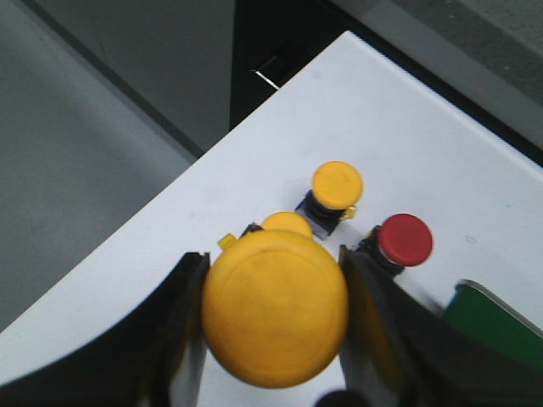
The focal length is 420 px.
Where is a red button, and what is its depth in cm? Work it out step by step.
Position in the image: (405, 242)
Edges: (378, 239), (432, 239)
Span in the image = 432 − 378 = 54 px
Real span ≈ 3.7 cm
Distance = focal length × real span / span in the image = 420 × 3.7 / 54 = 28.8 cm
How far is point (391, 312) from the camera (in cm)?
8.6
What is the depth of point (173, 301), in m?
0.089
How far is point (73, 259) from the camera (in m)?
1.075
